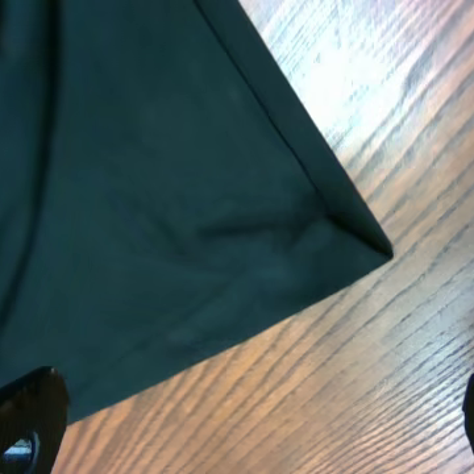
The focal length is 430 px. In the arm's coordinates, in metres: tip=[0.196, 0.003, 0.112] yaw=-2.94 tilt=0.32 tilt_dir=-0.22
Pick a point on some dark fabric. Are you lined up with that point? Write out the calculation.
Dark fabric: pixel (108, 211)
Spot straight below the gripper: (339, 234)
Offset right in the image ≈ -0.134 m
Offset up in the image ≈ 0.001 m
Image right, in the arm's axes = (cos(yaw), sin(yaw)) = (cos(-2.94), sin(-2.94)) = (-0.980, -0.200)
Image up, in the arm's axes = (-sin(yaw), cos(yaw)) = (0.200, -0.980)
Move = offset right × image right + offset up × image up = -0.134 × (-0.980, -0.200) + 0.001 × (0.200, -0.980) = (0.132, 0.026) m
Goal = tip + move = (0.196, 0.003) + (0.132, 0.026) = (0.328, 0.029) m
Distance to move = √(0.132² + 0.026²) = 0.135 m
Lined up (within 0.02 m)? 0.135 ≥ 0.02, so no
